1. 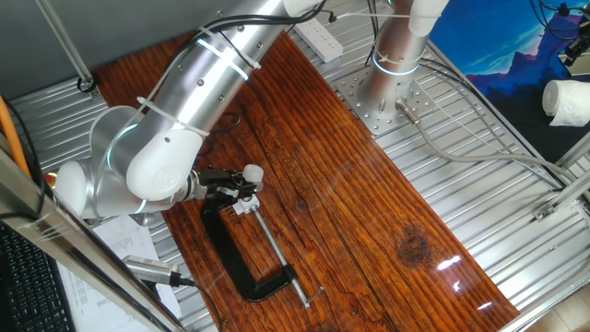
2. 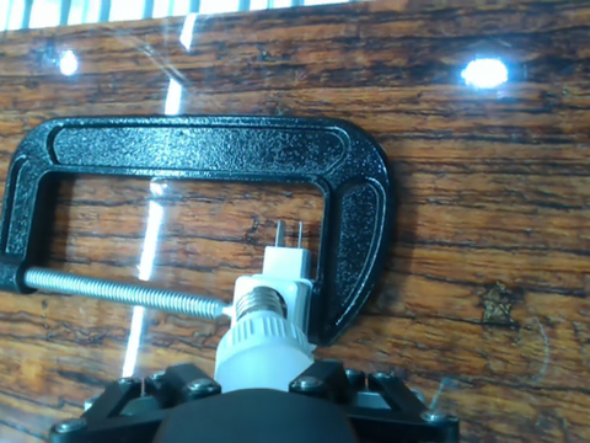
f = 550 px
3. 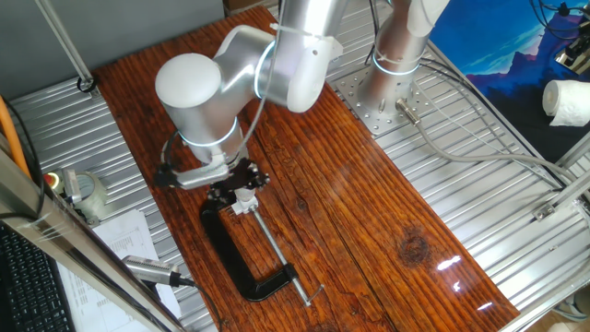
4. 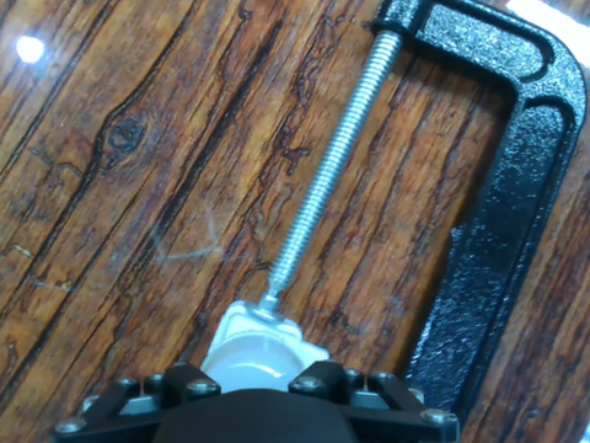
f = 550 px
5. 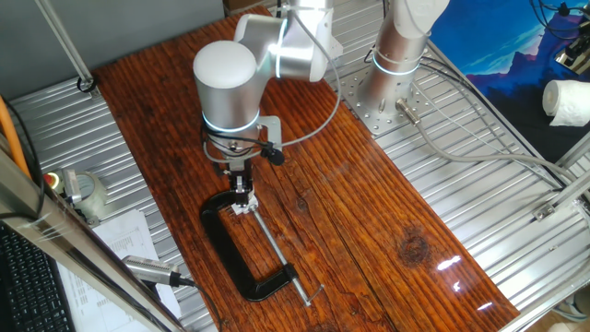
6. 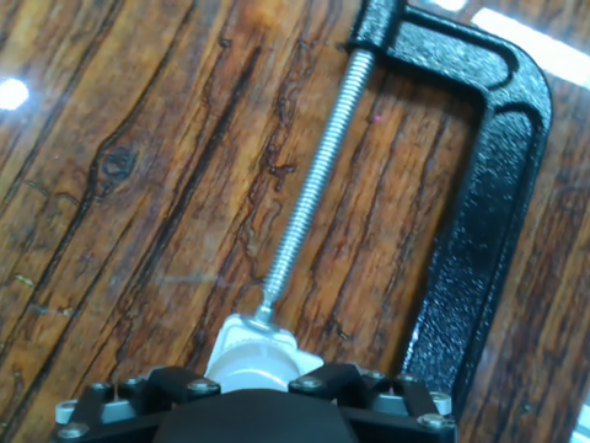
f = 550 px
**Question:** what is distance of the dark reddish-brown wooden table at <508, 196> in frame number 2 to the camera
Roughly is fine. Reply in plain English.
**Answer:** About 321 mm.

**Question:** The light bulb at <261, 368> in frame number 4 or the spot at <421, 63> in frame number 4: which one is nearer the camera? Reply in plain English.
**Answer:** The light bulb at <261, 368> in frame number 4, by the look of it.

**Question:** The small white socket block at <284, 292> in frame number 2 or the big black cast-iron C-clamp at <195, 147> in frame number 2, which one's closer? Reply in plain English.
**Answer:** The small white socket block.

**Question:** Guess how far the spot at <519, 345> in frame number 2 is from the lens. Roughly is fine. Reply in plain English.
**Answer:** Roughly 312 mm.

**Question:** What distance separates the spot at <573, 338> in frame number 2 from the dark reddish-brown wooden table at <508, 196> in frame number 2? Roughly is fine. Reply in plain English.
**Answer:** I'd say 82 mm.

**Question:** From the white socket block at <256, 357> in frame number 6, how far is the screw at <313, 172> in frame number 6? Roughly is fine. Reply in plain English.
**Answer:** Roughly 137 mm.

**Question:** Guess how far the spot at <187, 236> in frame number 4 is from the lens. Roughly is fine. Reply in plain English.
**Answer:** Somewhere near 329 mm.

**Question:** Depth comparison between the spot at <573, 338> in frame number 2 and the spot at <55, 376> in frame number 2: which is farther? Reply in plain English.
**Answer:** The spot at <55, 376> in frame number 2 is further away.

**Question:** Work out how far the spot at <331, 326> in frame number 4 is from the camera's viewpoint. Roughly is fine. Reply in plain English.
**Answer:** 332 mm from the camera.

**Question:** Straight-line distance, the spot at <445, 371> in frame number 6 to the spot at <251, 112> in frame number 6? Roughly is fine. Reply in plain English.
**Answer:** I'd say 195 mm.

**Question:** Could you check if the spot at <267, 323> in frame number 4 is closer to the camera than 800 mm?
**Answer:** yes

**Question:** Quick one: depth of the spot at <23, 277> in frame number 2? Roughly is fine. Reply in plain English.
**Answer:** I'd say 394 mm.

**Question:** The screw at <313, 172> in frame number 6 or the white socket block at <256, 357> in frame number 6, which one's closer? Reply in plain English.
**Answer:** The white socket block, I think.

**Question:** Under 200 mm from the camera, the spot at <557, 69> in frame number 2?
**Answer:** no

